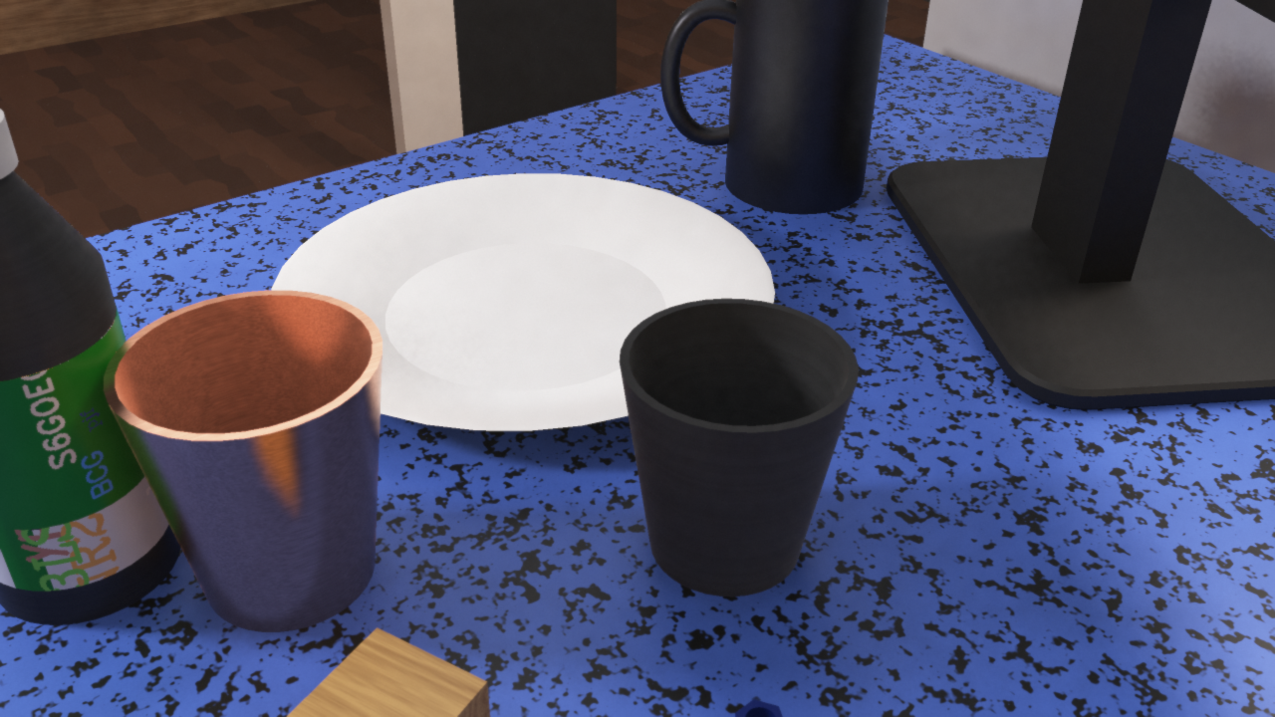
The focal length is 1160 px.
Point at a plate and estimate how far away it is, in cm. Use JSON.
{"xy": [520, 291], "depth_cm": 52.6}
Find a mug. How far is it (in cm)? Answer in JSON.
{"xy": [789, 98], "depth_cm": 56.9}
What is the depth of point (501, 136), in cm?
68.0
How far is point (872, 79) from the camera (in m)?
0.578
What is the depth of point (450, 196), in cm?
57.7
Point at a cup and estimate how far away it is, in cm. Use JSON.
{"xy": [271, 487], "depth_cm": 31.9}
